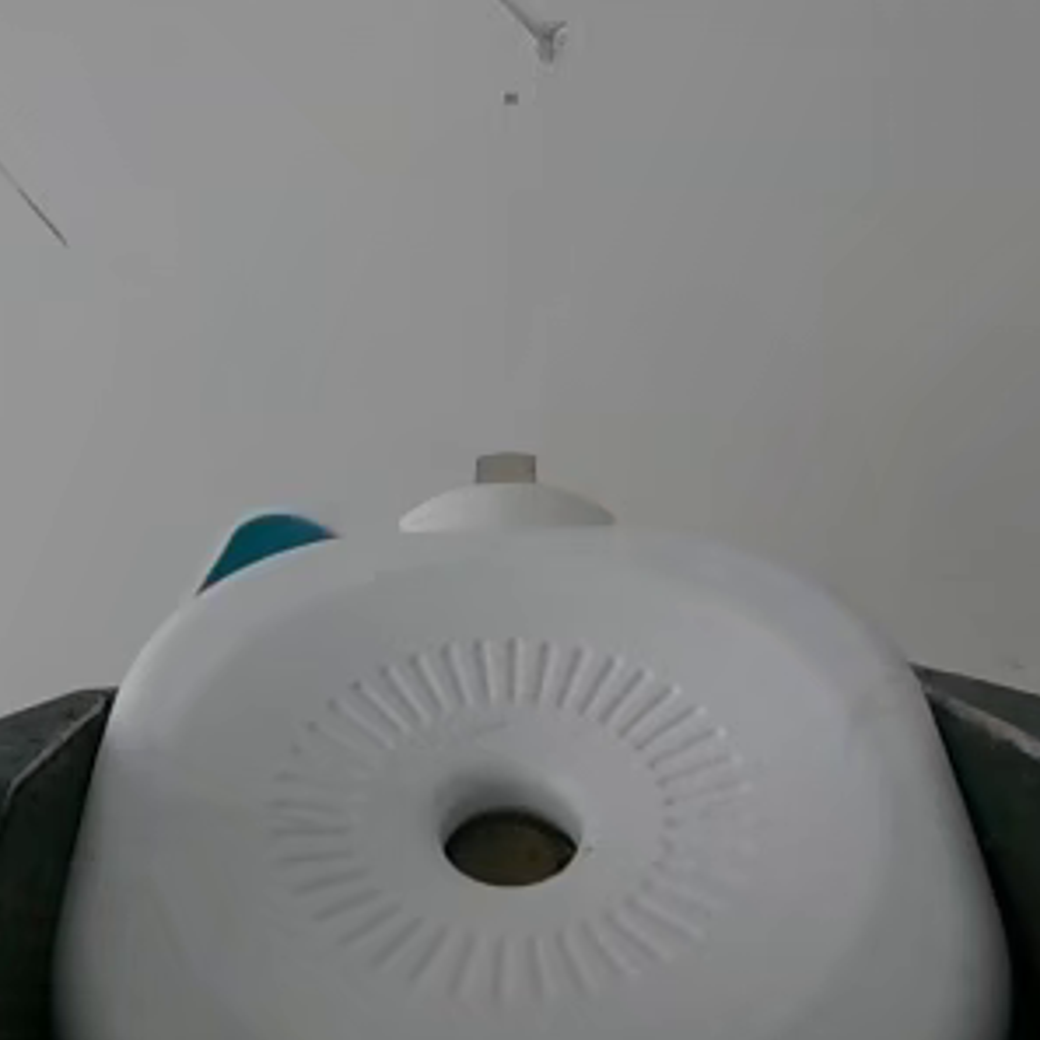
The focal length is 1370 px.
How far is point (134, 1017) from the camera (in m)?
0.07
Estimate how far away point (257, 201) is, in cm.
25.3
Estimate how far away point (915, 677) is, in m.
0.09
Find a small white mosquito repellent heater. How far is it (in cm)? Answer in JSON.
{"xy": [534, 982], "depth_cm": 7.4}
